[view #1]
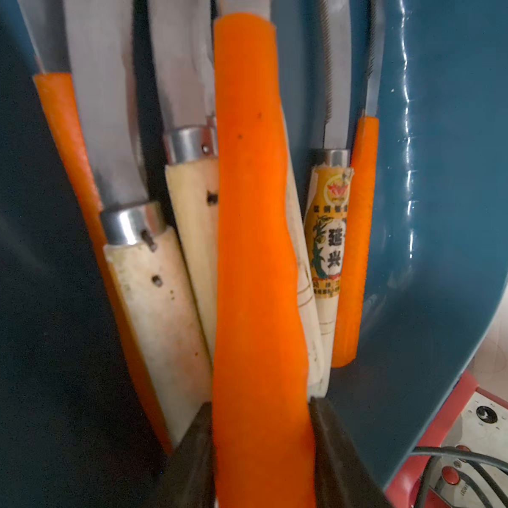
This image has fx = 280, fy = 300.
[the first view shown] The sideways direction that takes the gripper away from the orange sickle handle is left.
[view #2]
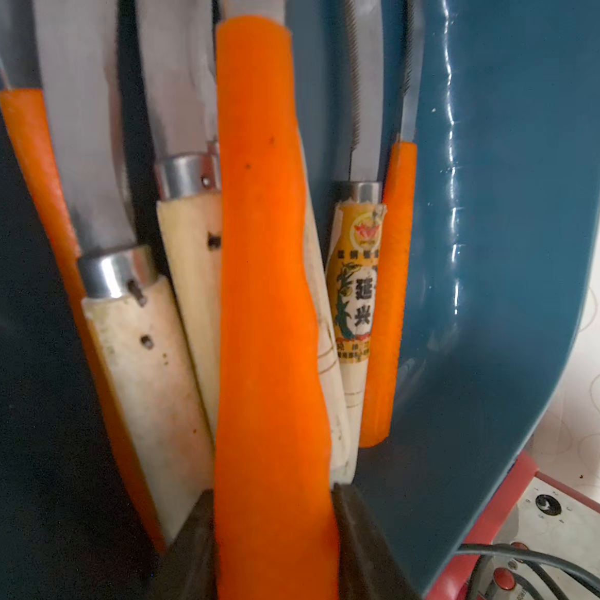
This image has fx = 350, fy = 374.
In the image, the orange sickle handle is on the right.
